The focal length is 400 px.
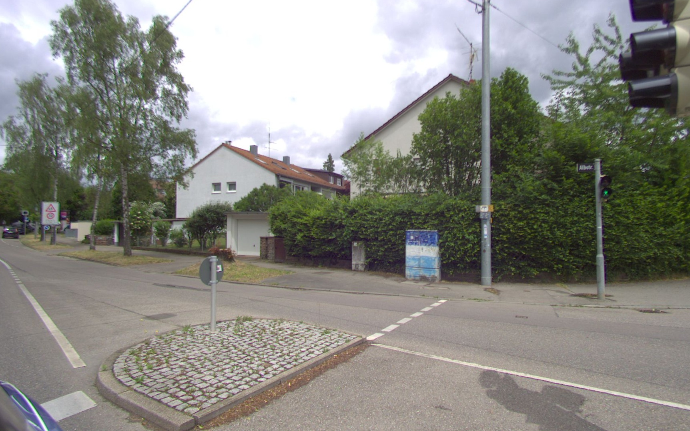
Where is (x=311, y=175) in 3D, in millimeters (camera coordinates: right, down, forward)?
(-4460, -5217, 54035)

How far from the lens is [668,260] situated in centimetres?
1226

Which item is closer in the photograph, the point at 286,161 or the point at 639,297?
the point at 639,297

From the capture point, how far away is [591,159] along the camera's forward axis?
12.0 meters

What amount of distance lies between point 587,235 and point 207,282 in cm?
1210

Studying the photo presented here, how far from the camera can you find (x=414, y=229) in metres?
13.6

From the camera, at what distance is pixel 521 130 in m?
13.5

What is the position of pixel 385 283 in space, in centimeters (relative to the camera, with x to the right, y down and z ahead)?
(129, 212, 1274)

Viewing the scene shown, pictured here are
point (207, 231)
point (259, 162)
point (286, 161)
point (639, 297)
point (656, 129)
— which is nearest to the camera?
point (639, 297)

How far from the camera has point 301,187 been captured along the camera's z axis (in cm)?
4354

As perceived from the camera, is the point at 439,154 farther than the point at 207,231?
No

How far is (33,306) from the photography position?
8.35 meters

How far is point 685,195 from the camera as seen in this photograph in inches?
475

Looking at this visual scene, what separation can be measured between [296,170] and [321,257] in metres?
36.5

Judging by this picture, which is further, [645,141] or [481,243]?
[645,141]

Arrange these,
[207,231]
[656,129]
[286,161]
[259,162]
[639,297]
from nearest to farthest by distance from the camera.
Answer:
[639,297], [656,129], [207,231], [259,162], [286,161]

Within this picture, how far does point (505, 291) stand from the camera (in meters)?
11.4

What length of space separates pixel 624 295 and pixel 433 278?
5.20 metres

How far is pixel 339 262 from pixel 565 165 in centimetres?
885

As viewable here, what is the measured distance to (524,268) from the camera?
40.6 feet

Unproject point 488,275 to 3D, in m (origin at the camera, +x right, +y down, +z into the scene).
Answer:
(4.41, 1.77, 12.15)

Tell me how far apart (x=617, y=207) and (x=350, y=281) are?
331 inches

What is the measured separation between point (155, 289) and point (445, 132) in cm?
1118
